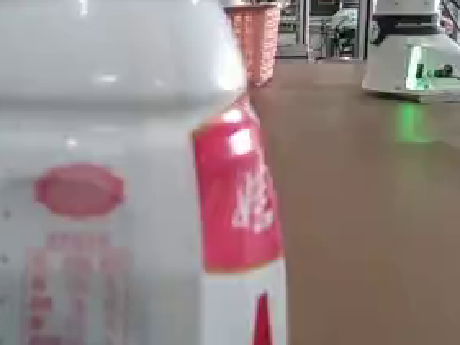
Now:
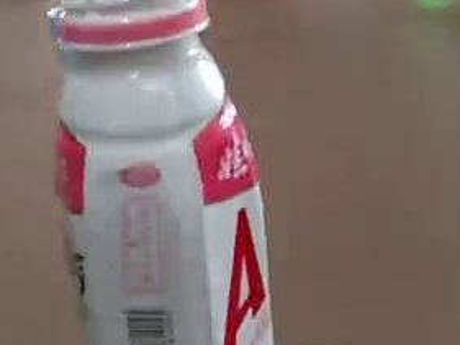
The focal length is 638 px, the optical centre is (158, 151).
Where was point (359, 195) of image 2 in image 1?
[334, 341]
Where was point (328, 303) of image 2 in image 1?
out of view
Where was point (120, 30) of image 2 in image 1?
moved
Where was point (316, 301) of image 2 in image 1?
out of view
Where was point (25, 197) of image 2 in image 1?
out of view
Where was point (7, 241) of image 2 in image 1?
out of view
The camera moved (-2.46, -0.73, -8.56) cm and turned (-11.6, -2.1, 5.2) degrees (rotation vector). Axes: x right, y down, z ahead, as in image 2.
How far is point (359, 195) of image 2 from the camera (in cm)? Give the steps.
Same point in image 1: (334, 341)
Lens distortion: small
With the camera's turn undone = (334, 341) rotated by (11.6, 2.1, -5.2) degrees = (363, 191)
Shift in x = 363 - 359 = 4 px, too small to triangulate
Depth by eye ~ 42.9 cm
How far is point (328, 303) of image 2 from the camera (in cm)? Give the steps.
Same point in image 1: out of view, so can't triangulate
Depth by eye ~ 33.4 cm
